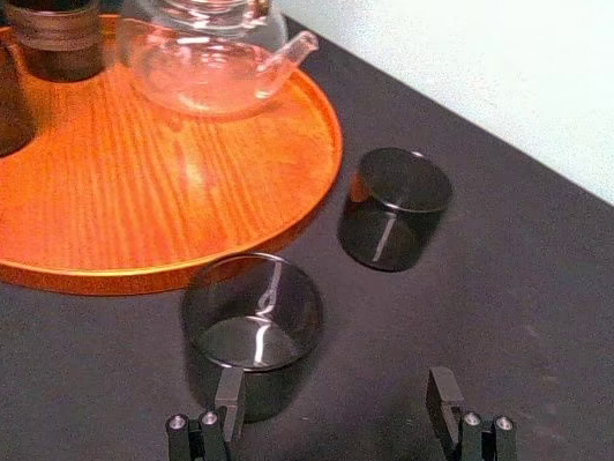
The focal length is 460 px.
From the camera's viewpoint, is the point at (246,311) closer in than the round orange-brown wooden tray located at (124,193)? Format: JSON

{"estimate": true}

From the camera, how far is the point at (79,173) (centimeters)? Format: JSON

{"estimate_cm": 32.3}

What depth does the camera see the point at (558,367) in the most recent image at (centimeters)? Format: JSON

{"estimate_cm": 27.6}

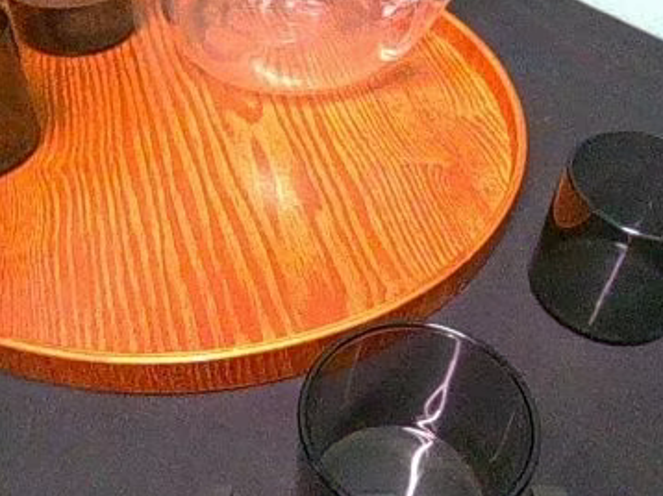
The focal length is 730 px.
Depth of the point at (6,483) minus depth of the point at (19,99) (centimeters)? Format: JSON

{"estimate_cm": -9.6}

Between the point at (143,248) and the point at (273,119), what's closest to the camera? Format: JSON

{"estimate": "point at (143,248)"}

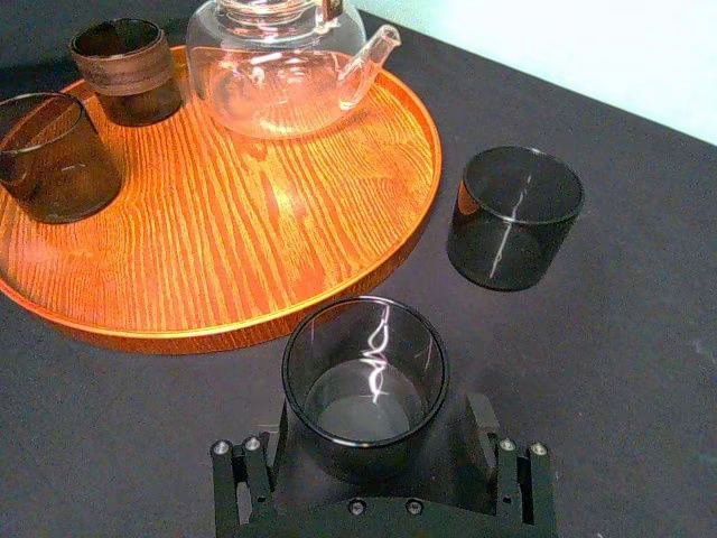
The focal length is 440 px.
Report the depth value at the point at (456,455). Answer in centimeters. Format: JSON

{"estimate_cm": 20.5}

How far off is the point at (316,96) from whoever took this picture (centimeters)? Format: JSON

{"estimate_cm": 32.0}

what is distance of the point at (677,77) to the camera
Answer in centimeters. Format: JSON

{"estimate_cm": 35.1}

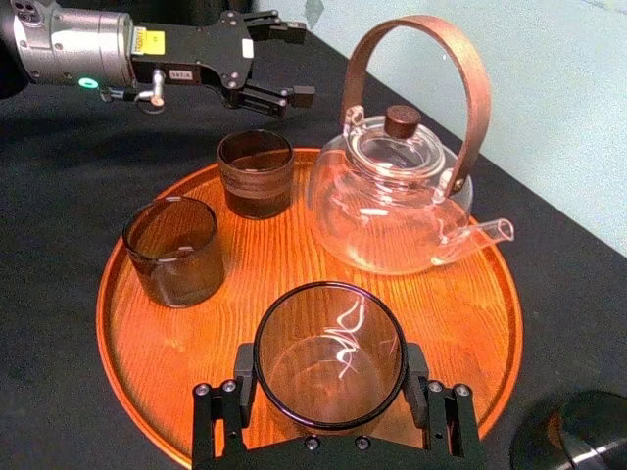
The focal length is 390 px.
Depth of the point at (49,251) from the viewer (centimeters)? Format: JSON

{"estimate_cm": 33.5}

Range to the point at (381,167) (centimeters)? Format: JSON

{"estimate_cm": 29.0}

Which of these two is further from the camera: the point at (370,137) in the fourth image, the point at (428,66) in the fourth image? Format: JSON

{"estimate": "point at (428,66) in the fourth image"}

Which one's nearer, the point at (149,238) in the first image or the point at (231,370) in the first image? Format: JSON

{"estimate": "point at (231,370) in the first image"}

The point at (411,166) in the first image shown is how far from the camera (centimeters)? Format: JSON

{"estimate_cm": 31.8}

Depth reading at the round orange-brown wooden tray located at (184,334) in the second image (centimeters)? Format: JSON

{"estimate_cm": 27.4}

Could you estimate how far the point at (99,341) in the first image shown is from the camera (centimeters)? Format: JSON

{"estimate_cm": 24.2}

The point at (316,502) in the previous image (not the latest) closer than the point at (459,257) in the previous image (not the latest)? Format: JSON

{"estimate": true}

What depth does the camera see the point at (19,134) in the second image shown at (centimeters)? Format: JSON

{"estimate_cm": 33.5}

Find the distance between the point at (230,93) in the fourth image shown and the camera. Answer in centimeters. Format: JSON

{"estimate_cm": 31.6}

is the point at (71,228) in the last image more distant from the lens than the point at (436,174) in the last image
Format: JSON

{"estimate": true}

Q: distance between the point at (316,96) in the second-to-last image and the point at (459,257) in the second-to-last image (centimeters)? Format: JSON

{"estimate_cm": 16.0}

